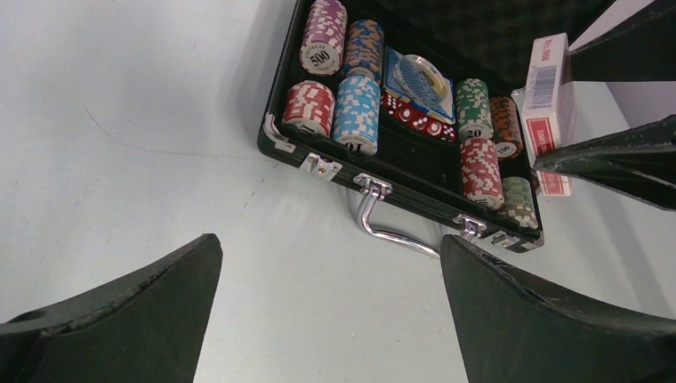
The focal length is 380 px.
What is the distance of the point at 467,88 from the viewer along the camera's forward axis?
0.43 m

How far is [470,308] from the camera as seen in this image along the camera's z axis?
117mm

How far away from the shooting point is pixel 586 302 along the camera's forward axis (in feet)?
0.27

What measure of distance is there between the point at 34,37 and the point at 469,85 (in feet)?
1.31

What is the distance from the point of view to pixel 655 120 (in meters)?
0.77

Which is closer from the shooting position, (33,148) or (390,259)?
(33,148)

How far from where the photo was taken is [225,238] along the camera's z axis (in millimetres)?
263

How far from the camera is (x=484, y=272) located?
4.18 inches

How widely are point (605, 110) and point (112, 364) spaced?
0.87 m

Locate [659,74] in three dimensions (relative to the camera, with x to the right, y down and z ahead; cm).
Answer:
(20.2, -7.3, 24.2)

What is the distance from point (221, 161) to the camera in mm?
289

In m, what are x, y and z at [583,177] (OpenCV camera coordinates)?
(0.151, -0.008, 0.236)

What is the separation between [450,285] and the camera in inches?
5.40

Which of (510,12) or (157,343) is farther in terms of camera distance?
(510,12)

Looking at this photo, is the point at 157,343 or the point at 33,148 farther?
the point at 33,148

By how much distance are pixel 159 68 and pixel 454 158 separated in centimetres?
28.5

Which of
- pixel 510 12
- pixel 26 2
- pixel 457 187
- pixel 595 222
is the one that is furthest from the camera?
pixel 595 222

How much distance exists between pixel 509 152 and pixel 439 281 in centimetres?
18.8

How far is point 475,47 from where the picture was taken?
45.0 centimetres

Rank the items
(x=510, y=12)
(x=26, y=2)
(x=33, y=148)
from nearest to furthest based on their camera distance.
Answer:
1. (x=33, y=148)
2. (x=26, y=2)
3. (x=510, y=12)

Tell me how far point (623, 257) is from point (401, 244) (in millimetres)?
380

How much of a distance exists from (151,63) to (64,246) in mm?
155

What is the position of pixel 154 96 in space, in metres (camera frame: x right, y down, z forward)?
(-0.139, -0.071, 0.286)
